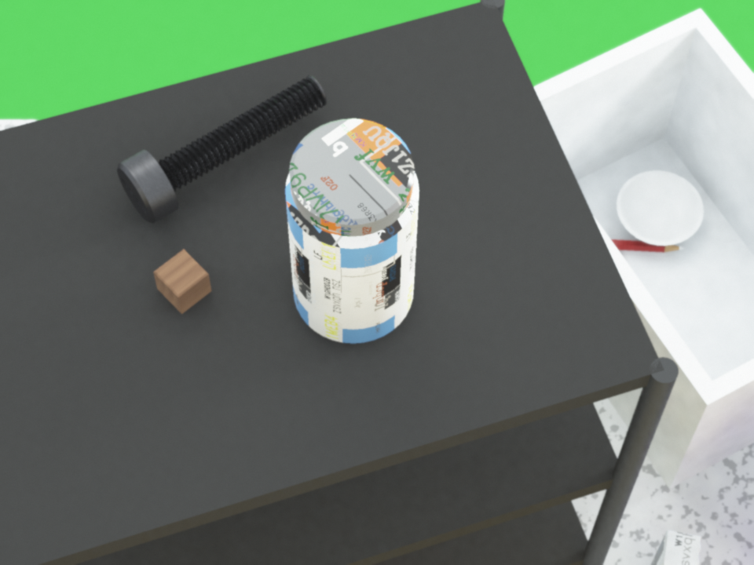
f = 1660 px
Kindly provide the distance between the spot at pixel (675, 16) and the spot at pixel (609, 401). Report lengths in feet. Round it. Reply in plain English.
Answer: The spot at pixel (675, 16) and the spot at pixel (609, 401) are 4 feet apart.
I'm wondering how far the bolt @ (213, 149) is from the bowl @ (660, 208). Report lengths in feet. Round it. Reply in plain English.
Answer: The distance of the bowl @ (660, 208) from the bolt @ (213, 149) is about 2 feet.
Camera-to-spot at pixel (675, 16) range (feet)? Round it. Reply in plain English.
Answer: The spot at pixel (675, 16) is at a depth of 9 feet.
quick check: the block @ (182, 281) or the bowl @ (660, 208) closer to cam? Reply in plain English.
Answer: Between the block @ (182, 281) and the bowl @ (660, 208), the one more in the foreground is the block.
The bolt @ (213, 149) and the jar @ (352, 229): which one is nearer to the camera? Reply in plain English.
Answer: Comparing the bolt @ (213, 149) with the jar @ (352, 229), the nearer to the camera is the jar.
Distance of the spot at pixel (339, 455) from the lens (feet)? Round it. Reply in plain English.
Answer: From where the picture was taken, the spot at pixel (339, 455) is about 3 feet away.
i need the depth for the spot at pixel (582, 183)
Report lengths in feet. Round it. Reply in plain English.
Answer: The distance from the camera to the spot at pixel (582, 183) is 5 feet.
